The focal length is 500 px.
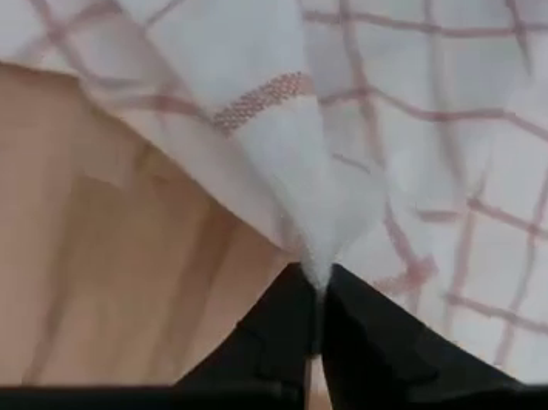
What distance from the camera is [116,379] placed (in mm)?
262

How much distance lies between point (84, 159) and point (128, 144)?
0.024 m

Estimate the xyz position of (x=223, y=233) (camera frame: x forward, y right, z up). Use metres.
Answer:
(0.278, -0.028, -0.016)

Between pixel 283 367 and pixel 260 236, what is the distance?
221mm

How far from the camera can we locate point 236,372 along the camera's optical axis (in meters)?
0.061

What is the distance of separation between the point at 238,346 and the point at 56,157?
0.214 m

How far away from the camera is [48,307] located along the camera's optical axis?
9.89 inches

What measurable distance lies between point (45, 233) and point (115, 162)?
4.9cm

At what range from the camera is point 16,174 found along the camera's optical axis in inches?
9.60

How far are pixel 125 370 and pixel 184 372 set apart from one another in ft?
0.102

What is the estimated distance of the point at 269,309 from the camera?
0.081m

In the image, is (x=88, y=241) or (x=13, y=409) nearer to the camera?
(x=13, y=409)

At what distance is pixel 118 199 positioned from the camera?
260 millimetres

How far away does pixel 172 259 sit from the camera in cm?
27.0

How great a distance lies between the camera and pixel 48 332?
9.91 inches

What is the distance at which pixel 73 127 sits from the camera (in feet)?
0.826

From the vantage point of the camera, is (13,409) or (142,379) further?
(142,379)

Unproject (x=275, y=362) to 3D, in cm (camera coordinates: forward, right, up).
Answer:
(6.3, 0.0, -2.0)

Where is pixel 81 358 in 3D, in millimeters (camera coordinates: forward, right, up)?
(257, -100, -79)

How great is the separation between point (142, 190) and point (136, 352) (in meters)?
0.086
